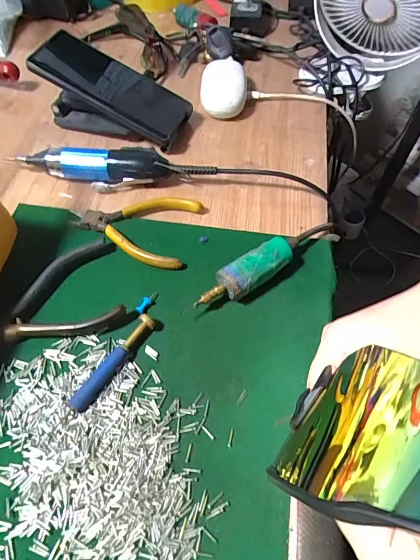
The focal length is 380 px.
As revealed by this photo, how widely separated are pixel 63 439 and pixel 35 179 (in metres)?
0.274

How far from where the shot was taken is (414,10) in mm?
411

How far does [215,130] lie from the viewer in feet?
1.468

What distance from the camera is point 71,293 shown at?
333 mm

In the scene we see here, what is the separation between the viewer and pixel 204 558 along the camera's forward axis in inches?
8.86

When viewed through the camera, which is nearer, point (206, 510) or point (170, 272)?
point (206, 510)

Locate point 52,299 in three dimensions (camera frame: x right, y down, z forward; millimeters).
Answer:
(-137, 17, 326)

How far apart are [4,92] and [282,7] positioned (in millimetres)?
441

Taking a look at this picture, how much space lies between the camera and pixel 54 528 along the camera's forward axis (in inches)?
9.20

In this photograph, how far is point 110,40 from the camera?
0.551 m

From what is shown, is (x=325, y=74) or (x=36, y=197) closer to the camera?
(x=36, y=197)

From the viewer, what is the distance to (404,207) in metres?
1.312

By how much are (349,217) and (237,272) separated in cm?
102.4

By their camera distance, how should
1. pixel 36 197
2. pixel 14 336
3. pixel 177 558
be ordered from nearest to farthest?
pixel 177 558 < pixel 14 336 < pixel 36 197

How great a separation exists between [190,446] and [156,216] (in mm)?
217

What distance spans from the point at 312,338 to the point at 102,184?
256 millimetres

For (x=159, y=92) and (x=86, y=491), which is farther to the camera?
(x=159, y=92)

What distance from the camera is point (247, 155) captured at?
41.7 centimetres

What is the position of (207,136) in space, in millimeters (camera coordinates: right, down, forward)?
(-2, -166, 435)

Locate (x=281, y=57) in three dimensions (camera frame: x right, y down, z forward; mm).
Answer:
(101, -312, 527)

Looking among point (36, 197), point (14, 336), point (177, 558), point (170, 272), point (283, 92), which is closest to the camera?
point (177, 558)

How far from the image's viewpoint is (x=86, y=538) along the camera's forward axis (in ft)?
0.753

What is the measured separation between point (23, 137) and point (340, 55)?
1.347ft
